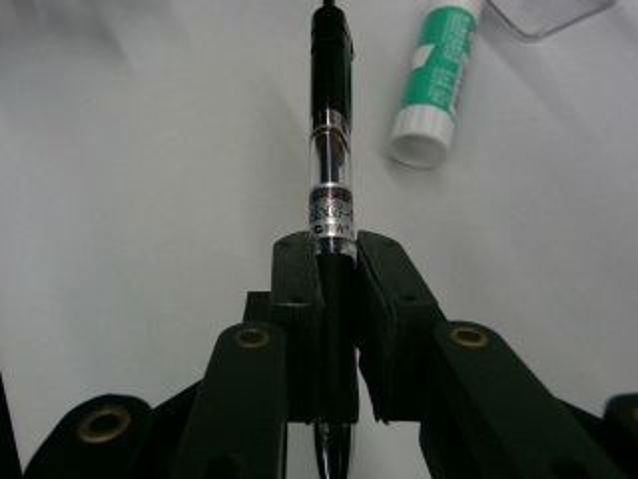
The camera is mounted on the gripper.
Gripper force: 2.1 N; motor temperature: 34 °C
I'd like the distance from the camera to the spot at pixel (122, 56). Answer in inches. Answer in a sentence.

Its depth is about 9in.

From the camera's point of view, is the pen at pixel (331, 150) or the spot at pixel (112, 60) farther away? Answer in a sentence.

The spot at pixel (112, 60) is the more distant one.

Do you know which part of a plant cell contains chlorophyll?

The chloroplasts

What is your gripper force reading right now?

My gripper force reading is 2.1 N.

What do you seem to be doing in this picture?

I seem to be grasping a pen between my gripper's jaws.

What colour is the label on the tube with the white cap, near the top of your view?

The label is green with some white on it.

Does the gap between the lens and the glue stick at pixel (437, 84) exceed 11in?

No.

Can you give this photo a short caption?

Gripper holding a pen near a glue stick

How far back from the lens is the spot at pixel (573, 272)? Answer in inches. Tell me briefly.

Roughly 7in from the viewpoint.

